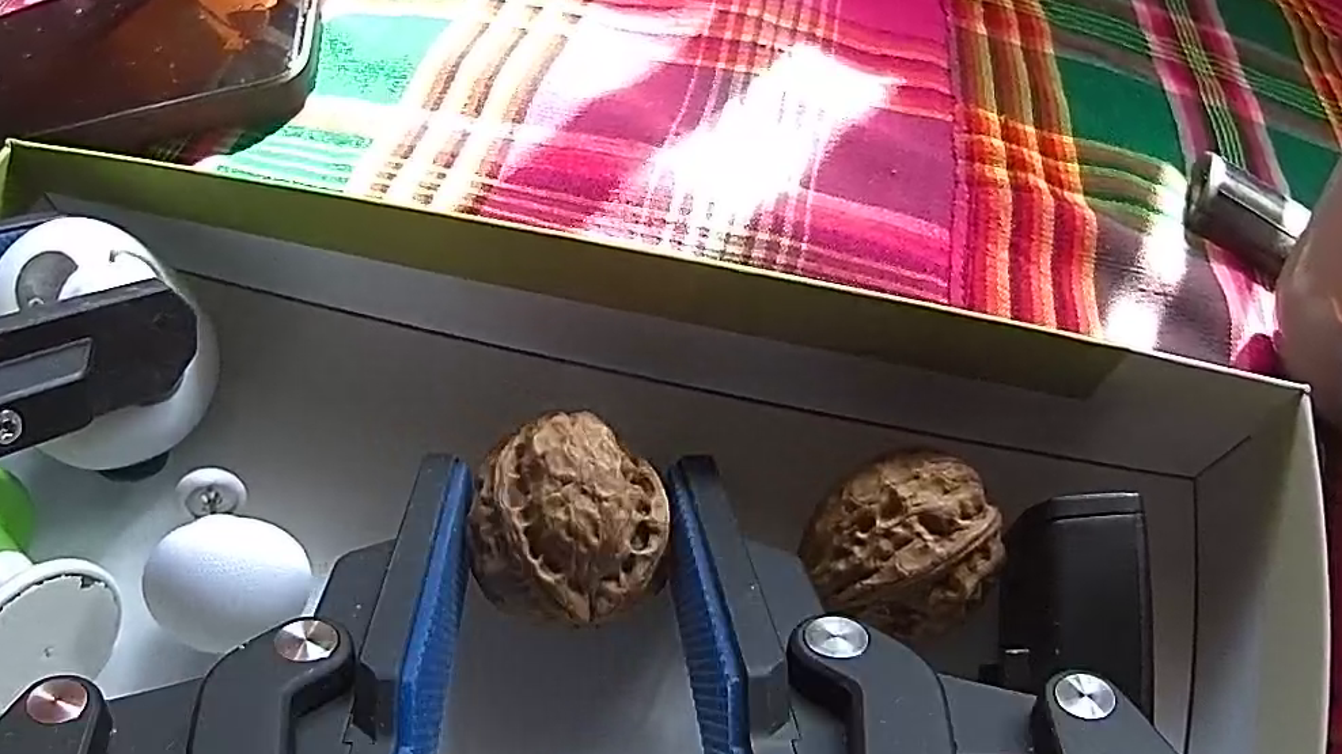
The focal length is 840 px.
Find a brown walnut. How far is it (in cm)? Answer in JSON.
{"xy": [568, 533], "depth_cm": 10.1}
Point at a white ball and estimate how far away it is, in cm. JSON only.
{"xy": [222, 582], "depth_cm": 10.2}
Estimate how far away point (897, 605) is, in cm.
9.8
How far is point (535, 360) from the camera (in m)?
0.14
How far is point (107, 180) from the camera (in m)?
0.14
